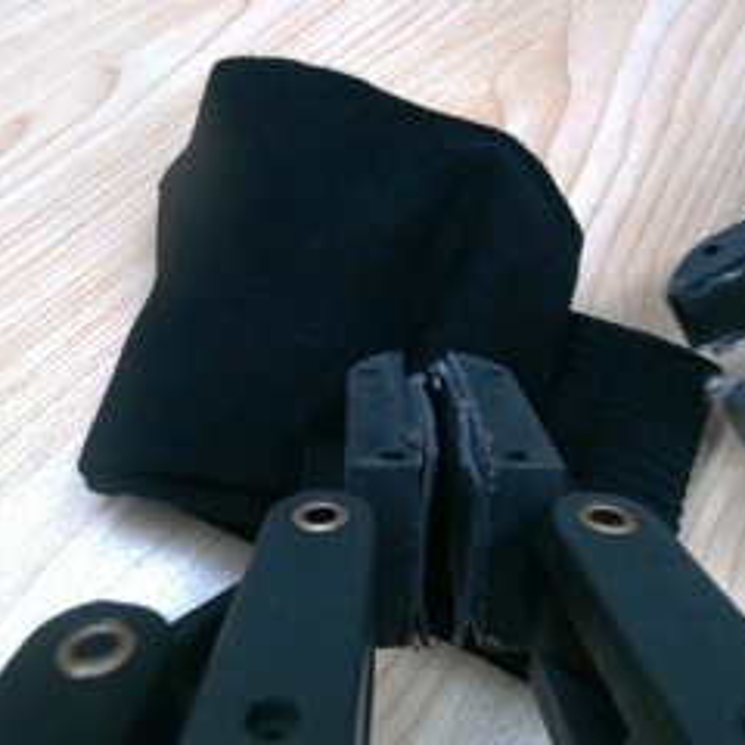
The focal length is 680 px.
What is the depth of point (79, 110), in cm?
19.7
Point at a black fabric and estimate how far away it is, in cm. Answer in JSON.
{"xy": [367, 234], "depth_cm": 10.8}
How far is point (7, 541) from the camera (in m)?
0.124
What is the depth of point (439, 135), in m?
0.116
